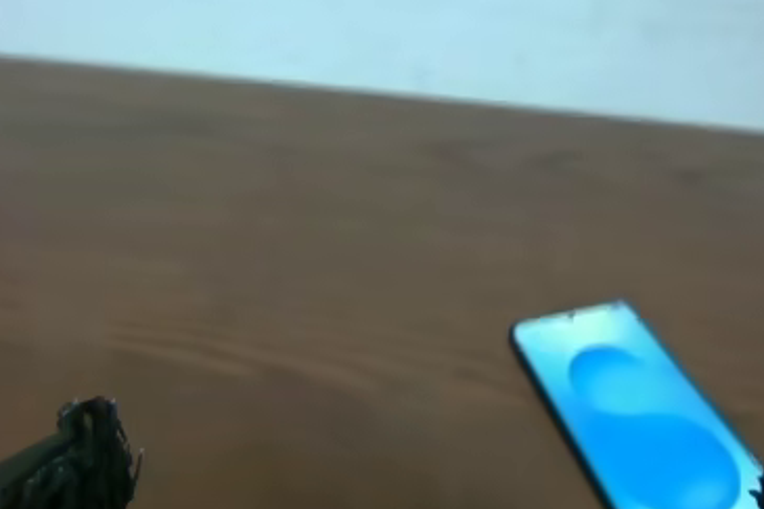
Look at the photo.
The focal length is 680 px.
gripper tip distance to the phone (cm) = 23
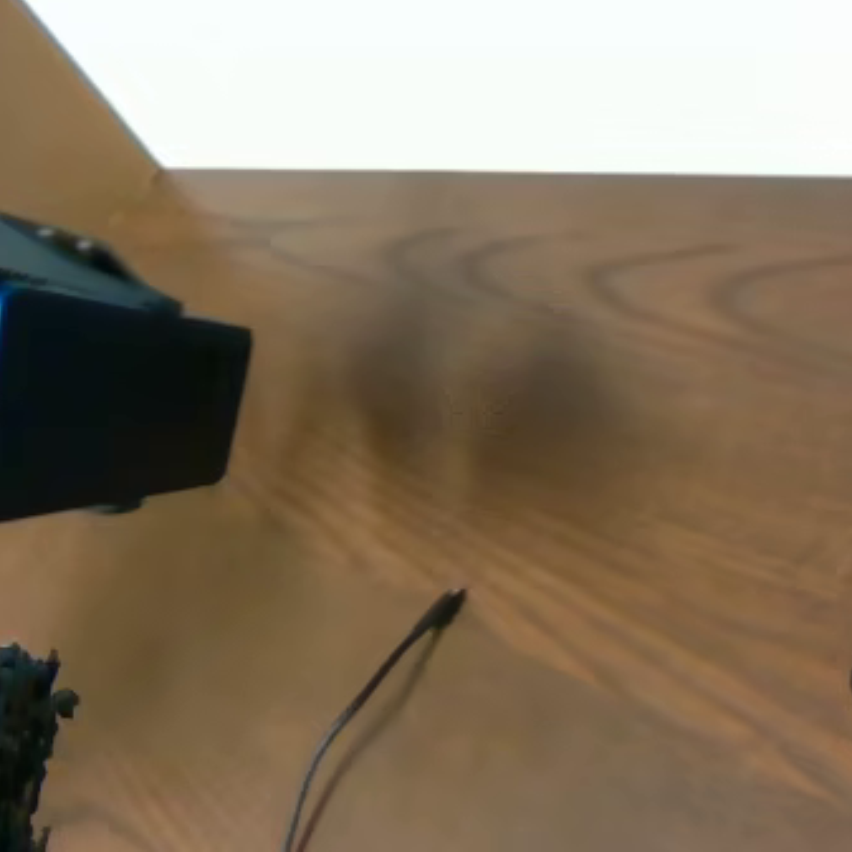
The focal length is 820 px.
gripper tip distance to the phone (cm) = 20
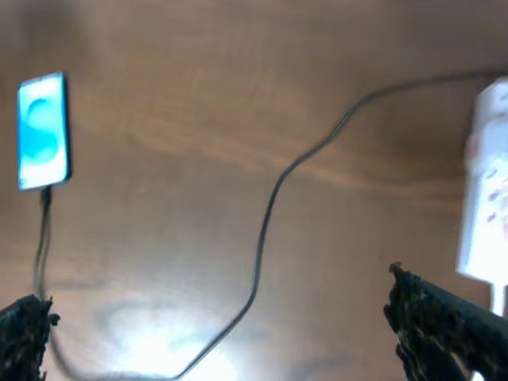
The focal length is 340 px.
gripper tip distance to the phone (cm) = 44
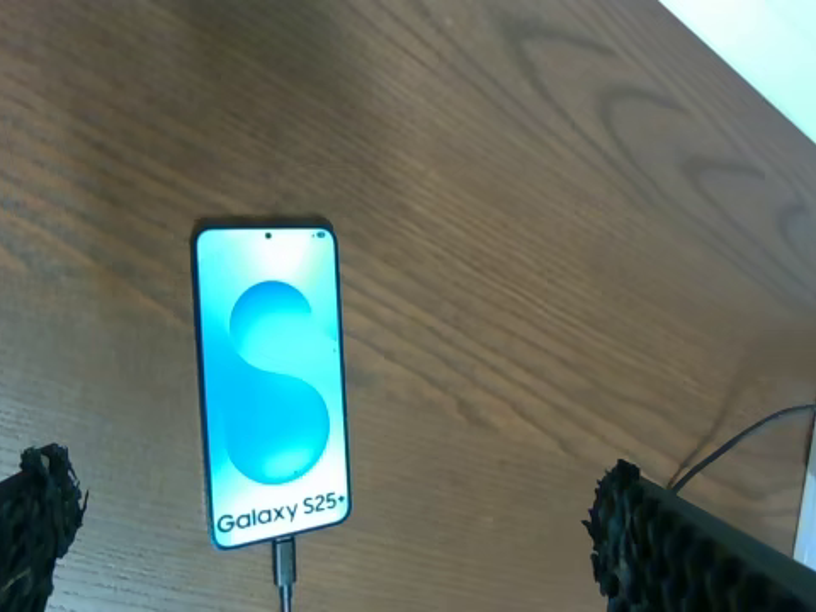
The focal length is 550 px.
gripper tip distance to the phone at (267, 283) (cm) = 19
